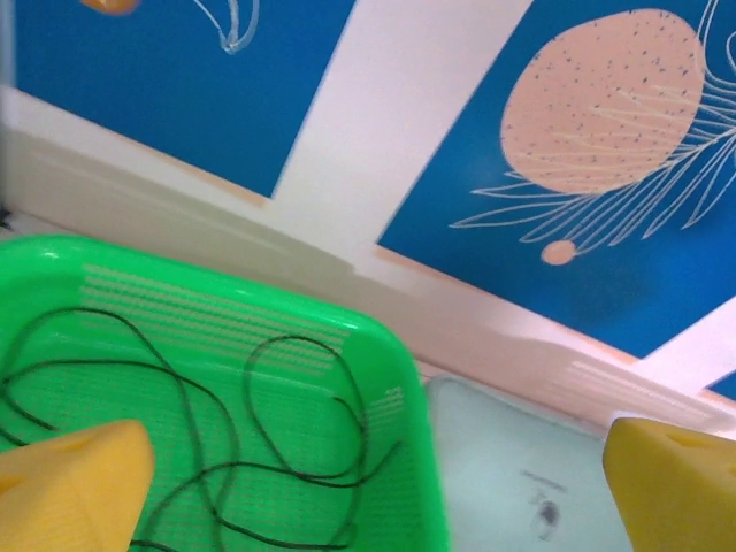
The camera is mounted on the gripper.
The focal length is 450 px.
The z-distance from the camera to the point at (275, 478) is 15.9in.
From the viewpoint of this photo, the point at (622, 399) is 26.7in away.
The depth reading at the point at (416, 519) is 13.8in.
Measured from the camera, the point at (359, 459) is 17.2in away.
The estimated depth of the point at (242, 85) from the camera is 15.9in.
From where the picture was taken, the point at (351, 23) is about 14.5in away.
